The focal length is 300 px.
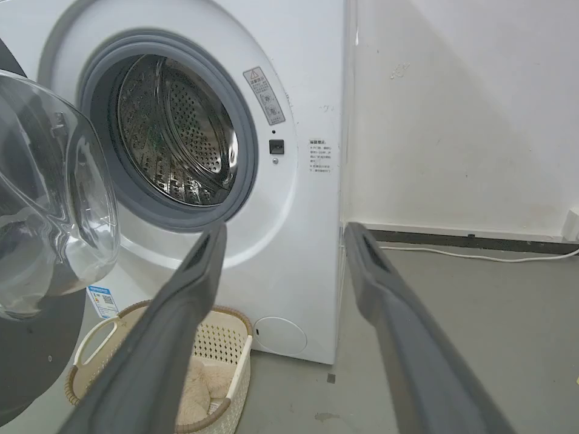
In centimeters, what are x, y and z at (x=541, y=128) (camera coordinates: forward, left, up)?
(80.1, -67.7, 23.7)

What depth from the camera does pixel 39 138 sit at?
31.8 cm

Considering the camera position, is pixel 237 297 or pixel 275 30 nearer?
pixel 275 30

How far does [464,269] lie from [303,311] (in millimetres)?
618

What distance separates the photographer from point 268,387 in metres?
0.618

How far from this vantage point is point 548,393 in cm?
57.5

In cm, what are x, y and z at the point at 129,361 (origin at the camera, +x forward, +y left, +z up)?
(6.2, 3.4, -3.1)

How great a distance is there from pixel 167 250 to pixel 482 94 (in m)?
0.881

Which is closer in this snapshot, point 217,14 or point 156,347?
point 156,347

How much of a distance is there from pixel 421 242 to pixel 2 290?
41.38 inches

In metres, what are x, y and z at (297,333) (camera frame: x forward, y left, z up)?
(0.599, -0.016, -0.231)

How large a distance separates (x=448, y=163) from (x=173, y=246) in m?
0.799

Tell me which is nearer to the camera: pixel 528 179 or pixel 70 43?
pixel 70 43

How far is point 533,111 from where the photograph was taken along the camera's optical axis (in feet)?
2.580

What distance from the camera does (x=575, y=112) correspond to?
763 mm

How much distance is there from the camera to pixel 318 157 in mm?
418

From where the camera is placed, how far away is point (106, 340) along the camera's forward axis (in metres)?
0.558

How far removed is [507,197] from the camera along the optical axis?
904mm

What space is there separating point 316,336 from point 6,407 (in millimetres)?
464

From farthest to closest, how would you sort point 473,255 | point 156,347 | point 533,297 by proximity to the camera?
point 473,255 → point 533,297 → point 156,347

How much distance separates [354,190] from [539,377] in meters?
0.649

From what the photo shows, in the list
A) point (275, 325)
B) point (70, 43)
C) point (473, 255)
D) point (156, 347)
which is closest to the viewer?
point (156, 347)

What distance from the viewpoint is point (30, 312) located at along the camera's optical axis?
0.309 m
